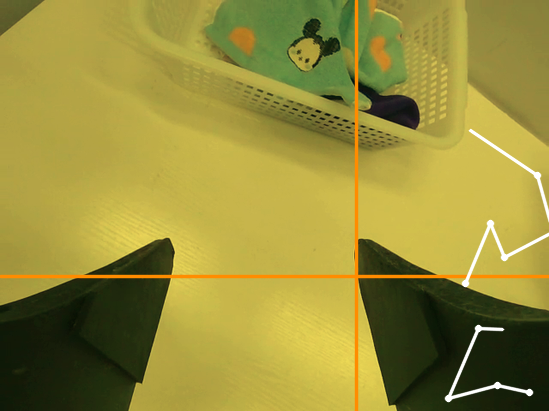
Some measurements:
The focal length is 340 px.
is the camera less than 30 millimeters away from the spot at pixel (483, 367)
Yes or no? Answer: no
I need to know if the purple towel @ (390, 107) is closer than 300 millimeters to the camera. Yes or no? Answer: no
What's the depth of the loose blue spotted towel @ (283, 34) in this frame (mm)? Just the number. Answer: 369
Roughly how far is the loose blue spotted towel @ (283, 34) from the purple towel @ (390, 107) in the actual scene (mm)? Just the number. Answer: 146
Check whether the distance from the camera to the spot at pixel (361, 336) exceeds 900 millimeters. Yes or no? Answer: no
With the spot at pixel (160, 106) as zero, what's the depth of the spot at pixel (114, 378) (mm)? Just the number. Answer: -275
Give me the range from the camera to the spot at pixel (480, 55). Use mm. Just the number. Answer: 495
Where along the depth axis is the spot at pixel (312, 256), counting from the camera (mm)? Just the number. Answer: 382
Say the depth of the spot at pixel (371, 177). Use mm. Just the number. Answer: 433
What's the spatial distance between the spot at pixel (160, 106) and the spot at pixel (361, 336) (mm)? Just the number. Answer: 342
